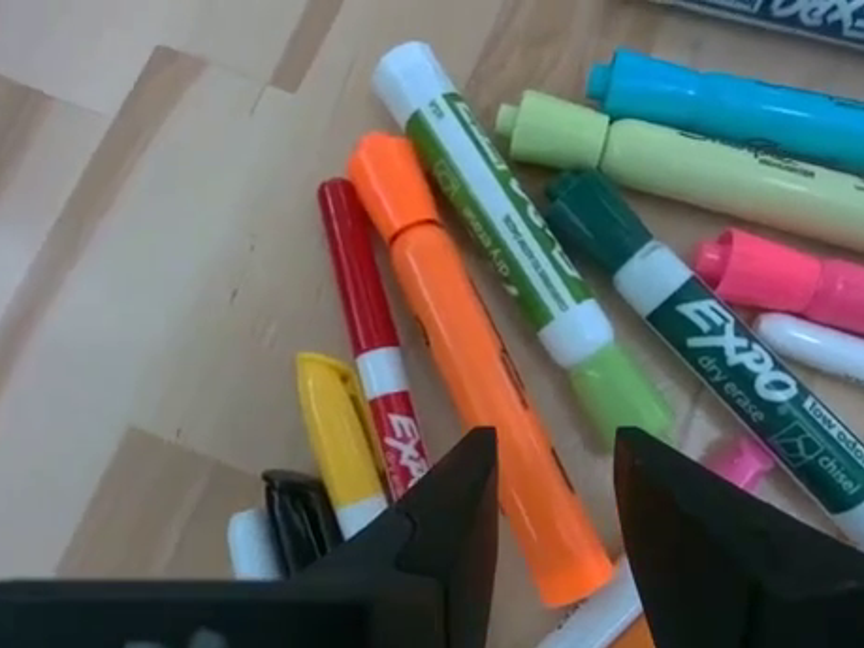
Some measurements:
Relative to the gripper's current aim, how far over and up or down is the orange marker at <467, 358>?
left by 0.02 metres and up by 0.00 metres

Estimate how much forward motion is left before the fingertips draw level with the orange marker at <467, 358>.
0.04 metres

